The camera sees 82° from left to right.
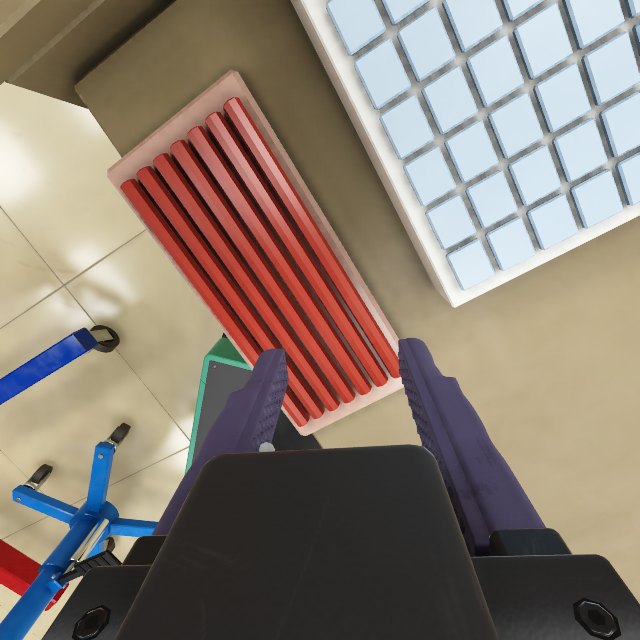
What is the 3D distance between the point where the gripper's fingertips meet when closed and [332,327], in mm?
81

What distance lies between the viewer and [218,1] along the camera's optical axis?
201 mm

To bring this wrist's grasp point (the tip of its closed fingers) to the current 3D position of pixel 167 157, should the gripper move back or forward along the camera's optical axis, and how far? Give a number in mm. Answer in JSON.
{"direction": "forward", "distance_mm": 49}

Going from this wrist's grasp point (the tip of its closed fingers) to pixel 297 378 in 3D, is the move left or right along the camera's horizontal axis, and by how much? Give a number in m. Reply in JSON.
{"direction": "left", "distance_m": 0.026}

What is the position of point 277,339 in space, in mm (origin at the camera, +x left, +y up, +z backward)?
(30, -14, -258)

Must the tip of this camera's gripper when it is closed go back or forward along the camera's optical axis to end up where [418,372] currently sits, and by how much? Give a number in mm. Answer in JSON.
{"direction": "back", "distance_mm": 36}

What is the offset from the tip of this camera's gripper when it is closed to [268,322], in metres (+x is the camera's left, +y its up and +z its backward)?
(0.045, 0.017, -0.078)

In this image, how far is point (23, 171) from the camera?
0.918 metres

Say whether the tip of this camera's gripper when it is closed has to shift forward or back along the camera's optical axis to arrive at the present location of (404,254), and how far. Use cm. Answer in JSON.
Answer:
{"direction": "forward", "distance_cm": 7.4}

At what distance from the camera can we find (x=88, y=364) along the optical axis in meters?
1.094

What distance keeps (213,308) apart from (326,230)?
91 mm

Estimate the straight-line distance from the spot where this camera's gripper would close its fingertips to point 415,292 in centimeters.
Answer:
10.6

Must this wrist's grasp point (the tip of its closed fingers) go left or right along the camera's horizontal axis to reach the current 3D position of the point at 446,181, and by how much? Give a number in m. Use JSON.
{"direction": "right", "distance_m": 0.053}

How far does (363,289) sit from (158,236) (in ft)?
0.444

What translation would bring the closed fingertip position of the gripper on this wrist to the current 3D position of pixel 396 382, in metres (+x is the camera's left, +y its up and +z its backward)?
(-0.045, -0.027, -0.097)

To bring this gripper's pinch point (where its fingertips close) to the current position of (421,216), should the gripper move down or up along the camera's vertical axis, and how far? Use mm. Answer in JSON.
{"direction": "up", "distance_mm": 73}

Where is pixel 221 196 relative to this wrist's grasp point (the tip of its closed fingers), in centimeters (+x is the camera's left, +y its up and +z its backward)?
(7.0, 9.4, -5.6)

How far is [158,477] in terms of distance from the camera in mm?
1223

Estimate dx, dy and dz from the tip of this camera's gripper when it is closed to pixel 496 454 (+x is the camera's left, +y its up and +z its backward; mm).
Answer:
(-33, -14, 79)

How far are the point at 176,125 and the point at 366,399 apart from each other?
0.218 meters
